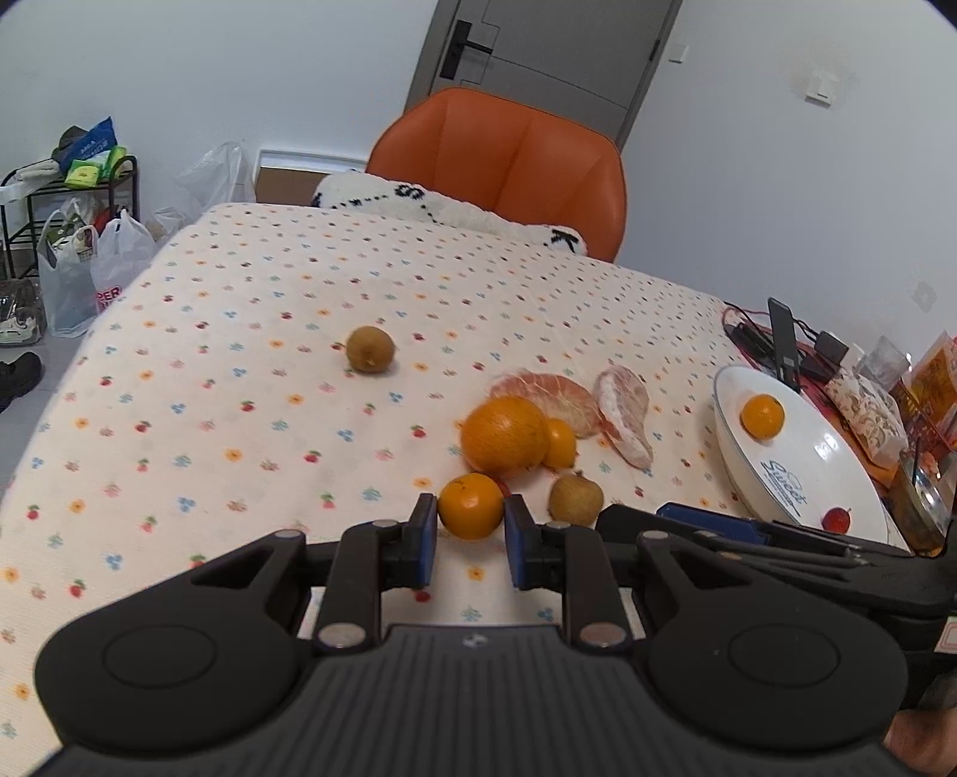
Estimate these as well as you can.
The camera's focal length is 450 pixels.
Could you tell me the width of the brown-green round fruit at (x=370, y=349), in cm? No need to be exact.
3 cm.
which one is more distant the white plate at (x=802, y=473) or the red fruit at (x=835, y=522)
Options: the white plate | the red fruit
the white plate
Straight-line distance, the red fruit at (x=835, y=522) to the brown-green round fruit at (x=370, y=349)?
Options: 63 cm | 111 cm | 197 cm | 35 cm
35 cm
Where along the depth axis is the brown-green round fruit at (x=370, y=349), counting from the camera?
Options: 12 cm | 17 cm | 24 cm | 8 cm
24 cm
